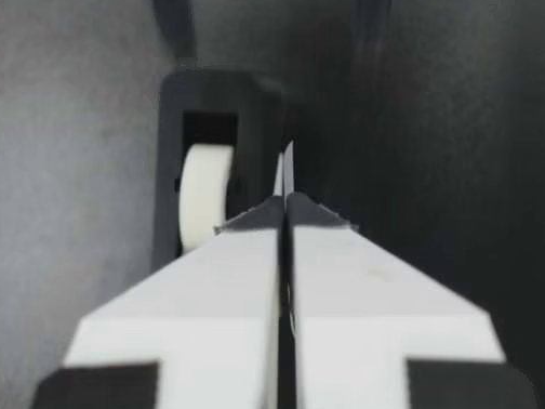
Question: is the spot at pixel [49, 0] further away than 6.8 inches from cam
True or false?
Answer: True

Question: is the spot at pixel [48, 189] further away than 31 inches from cam
True or false?
Answer: False

Question: is the spot at pixel [535, 335] further away than 9.8 inches from cam
True or false?
Answer: True

